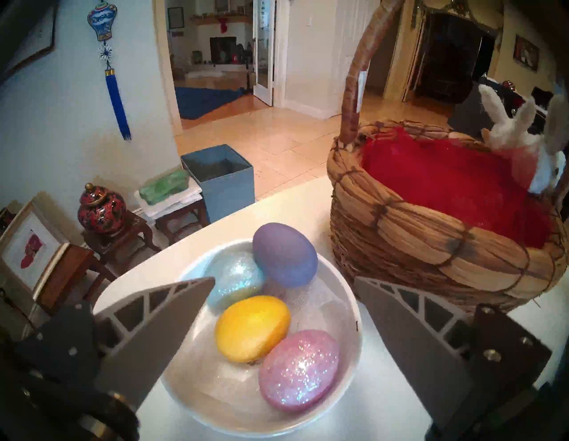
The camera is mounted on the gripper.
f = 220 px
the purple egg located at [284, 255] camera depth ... 14.5 centimetres
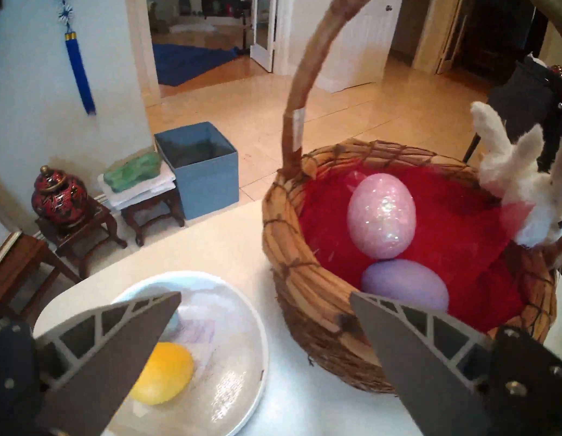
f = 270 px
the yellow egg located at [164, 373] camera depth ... 16.3 centimetres
